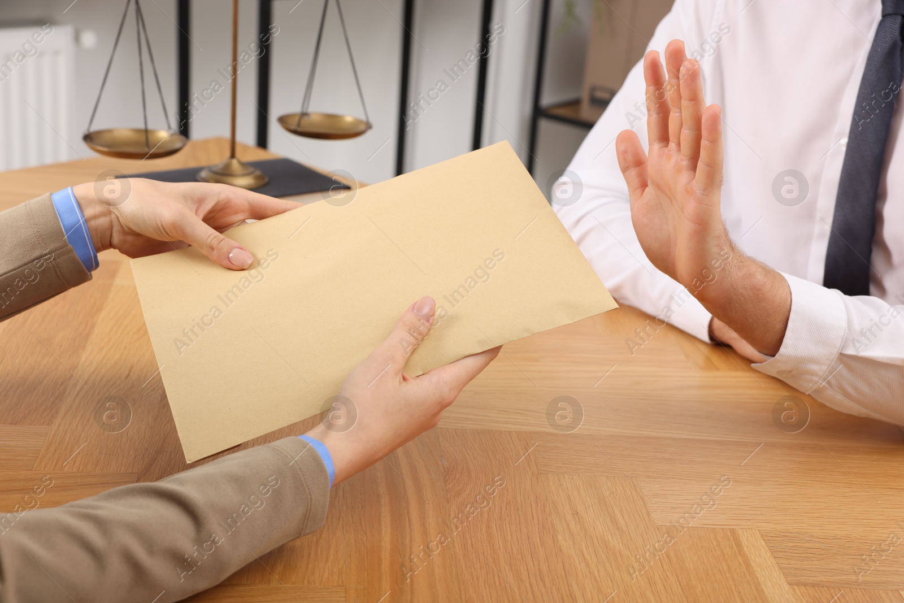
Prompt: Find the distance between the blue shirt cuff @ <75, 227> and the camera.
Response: 86.9 centimetres

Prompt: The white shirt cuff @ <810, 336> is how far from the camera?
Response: 88.1 centimetres

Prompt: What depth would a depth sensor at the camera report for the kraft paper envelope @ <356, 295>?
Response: 79.9 centimetres

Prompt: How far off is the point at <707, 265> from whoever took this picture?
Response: 87.7 centimetres

